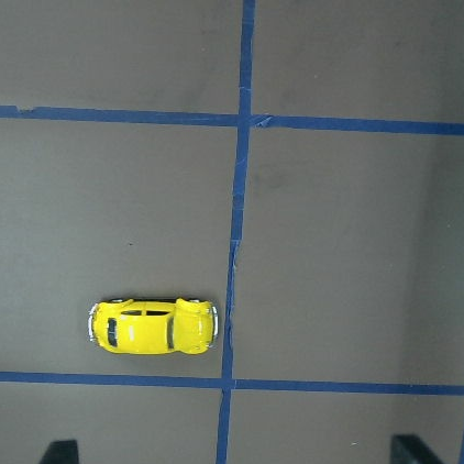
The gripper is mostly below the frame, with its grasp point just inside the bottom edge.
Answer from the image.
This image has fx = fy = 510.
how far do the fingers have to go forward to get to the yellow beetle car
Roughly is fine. Looks like 27 centimeters.
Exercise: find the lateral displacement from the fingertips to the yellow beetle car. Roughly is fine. Best guess: 5 centimeters to the left.
